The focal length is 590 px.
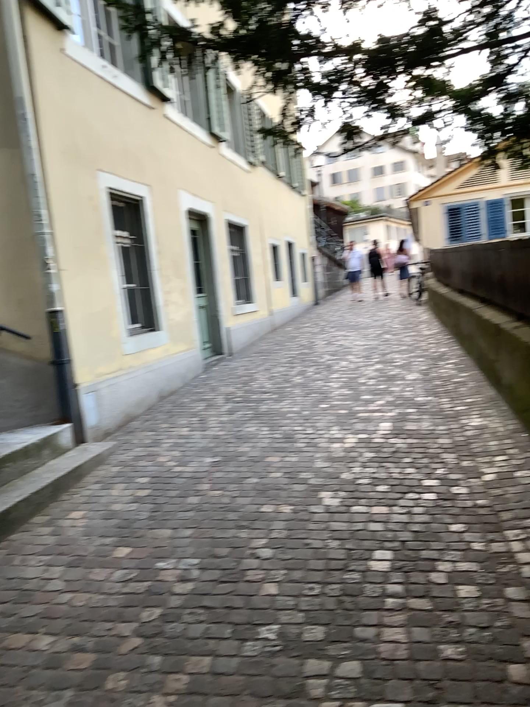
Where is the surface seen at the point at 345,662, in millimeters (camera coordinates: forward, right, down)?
(2125, 285, 1121)

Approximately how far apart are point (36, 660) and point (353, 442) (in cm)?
273

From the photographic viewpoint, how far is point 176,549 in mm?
3043

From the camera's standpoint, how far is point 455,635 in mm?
2227

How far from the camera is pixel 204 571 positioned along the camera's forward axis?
2.81 metres

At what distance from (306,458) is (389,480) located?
27.7 inches

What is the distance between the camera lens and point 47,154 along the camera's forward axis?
15.5 ft

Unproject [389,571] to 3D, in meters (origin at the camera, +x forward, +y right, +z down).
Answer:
(2.69, 0.56, 1.00)

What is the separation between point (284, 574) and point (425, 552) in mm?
688

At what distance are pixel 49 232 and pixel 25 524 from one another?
90.0 inches

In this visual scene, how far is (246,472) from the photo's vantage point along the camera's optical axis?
4.03 metres

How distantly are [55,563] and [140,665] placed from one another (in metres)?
1.01

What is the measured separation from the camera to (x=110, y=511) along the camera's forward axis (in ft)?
11.7

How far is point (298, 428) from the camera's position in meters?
4.94

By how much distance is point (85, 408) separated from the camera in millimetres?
4859

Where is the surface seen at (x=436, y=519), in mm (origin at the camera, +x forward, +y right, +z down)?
(3143, 906, 893)

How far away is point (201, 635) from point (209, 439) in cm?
251

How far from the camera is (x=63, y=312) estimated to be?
4.71m
